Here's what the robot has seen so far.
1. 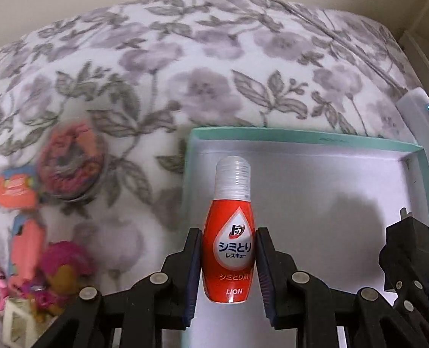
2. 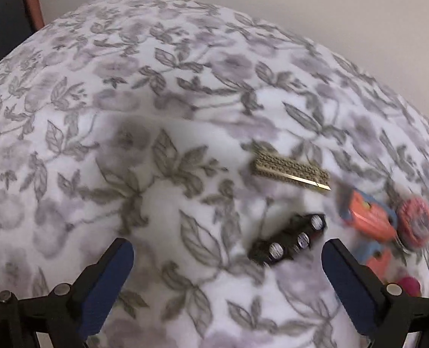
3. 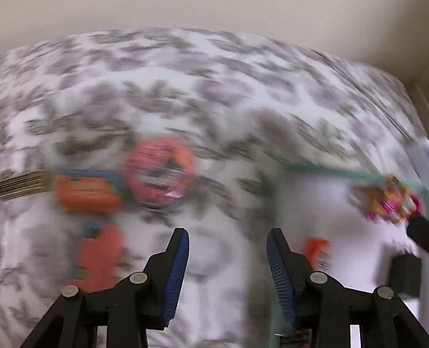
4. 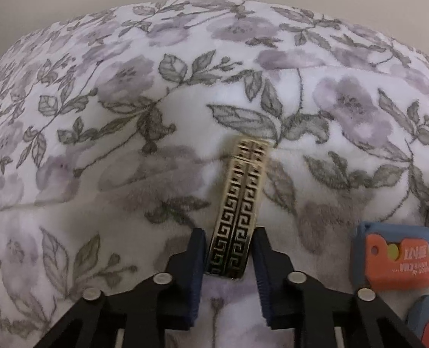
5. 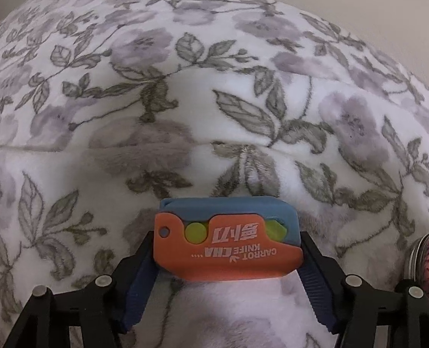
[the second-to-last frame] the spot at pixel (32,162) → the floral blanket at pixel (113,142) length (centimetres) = 9.4
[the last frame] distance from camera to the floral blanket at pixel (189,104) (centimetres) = 16.4
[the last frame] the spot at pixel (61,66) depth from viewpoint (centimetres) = 18.2
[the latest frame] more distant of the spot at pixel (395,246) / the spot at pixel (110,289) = spot at pixel (395,246)
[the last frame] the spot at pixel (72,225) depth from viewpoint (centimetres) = 12.3
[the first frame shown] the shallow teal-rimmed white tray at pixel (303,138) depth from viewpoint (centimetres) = 17.5
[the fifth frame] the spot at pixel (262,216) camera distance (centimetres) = 10.6
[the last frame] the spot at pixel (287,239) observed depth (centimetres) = 10.2
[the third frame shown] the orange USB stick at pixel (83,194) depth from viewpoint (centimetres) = 18.8
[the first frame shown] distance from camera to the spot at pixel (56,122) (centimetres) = 20.2
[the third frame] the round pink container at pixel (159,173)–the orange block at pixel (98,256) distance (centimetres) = 9.0
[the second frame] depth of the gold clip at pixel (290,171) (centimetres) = 21.9
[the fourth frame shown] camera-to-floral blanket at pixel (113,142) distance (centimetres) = 16.6
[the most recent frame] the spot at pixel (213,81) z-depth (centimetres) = 17.4
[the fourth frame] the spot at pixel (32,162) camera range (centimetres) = 16.8
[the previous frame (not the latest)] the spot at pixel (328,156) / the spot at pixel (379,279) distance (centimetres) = 8.8
